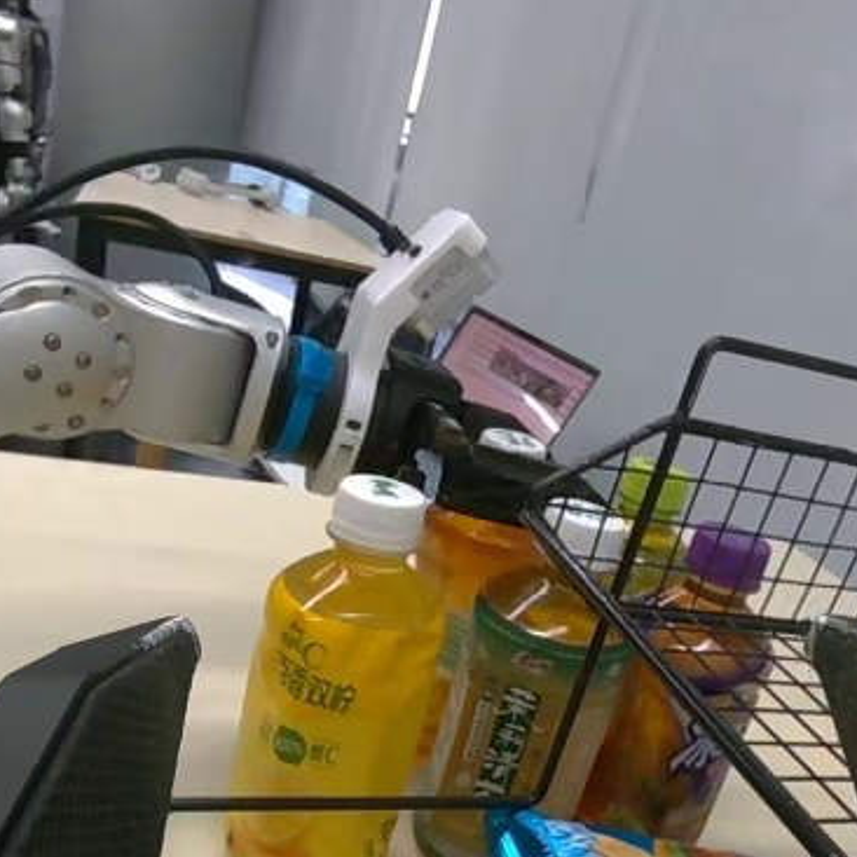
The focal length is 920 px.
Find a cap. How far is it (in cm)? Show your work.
Pixel: (375, 509)
Edge pixels: (332, 504), (422, 522)
Size in the image = √((422 − 332)² + (522 − 504)²) = 92 px
Physical size ≈ 3.0 cm
Distance from the camera = focal length × physical size ÷ size in the image = 920 × 3.0 ÷ 92 = 30.0 cm
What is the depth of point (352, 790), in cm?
32.4
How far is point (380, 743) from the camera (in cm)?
31.8
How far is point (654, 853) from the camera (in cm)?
26.5
